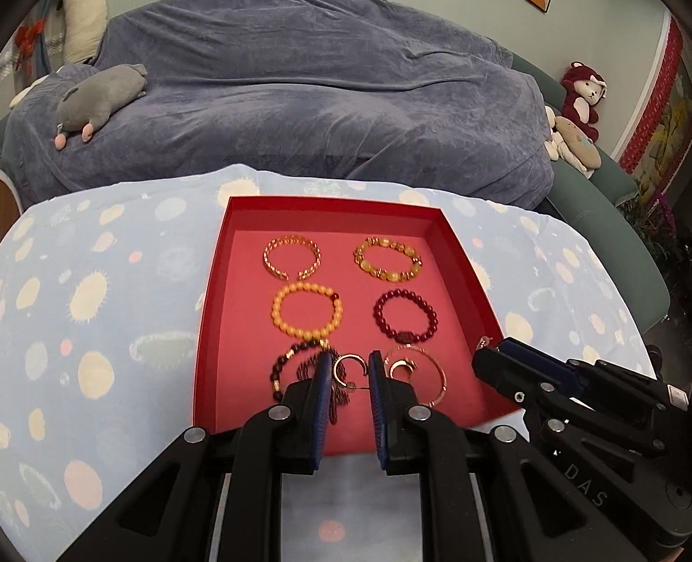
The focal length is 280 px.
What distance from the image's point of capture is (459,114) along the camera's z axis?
914 mm

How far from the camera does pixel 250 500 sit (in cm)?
4.4

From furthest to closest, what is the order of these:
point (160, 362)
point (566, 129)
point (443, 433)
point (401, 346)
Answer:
point (566, 129), point (401, 346), point (160, 362), point (443, 433)

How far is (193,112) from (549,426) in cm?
97.6

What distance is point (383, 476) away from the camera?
17.7 centimetres

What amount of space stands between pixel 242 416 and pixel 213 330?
71 millimetres

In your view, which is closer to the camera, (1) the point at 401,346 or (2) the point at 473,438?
(2) the point at 473,438

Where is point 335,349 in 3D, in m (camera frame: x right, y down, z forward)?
(-0.009, 0.059, 0.238)

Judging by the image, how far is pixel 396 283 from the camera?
0.299 metres

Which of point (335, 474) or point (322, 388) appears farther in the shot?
point (335, 474)

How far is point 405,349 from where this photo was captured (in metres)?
0.252

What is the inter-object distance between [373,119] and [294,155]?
270 mm

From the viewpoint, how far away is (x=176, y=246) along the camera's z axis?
0.908 ft

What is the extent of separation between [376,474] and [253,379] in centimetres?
12.3

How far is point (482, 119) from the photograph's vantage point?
0.926 metres

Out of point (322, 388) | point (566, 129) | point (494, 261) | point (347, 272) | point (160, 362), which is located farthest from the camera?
point (566, 129)

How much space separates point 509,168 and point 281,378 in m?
1.097

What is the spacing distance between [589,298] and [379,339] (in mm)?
427

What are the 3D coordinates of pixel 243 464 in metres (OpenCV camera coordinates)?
(-0.025, 0.045, 0.055)

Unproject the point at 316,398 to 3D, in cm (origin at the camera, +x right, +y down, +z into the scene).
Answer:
(-1.0, 3.9, 8.7)

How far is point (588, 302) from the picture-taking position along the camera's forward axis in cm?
35.9

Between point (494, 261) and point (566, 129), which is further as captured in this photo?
point (566, 129)

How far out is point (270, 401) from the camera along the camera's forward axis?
20.0 centimetres
